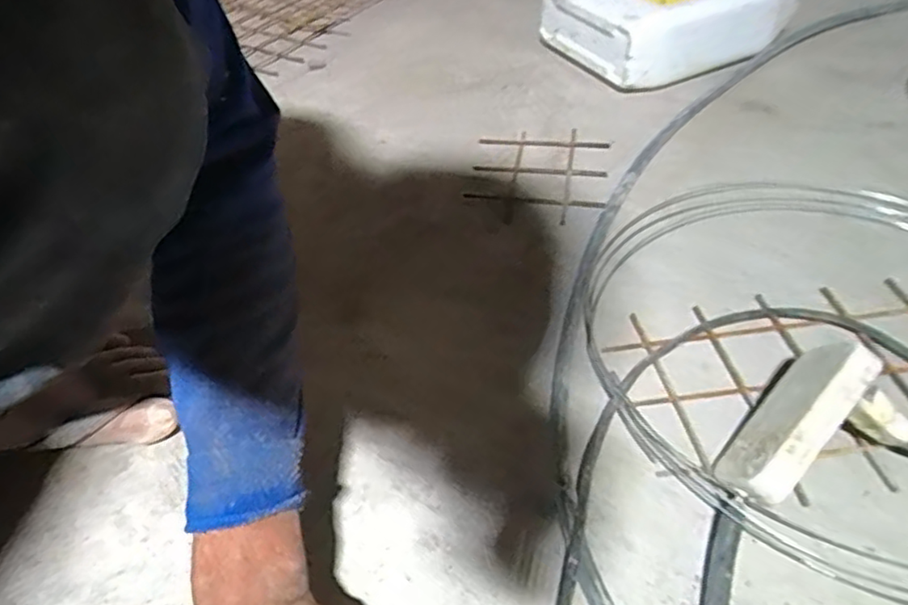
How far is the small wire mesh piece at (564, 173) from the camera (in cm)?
69.9
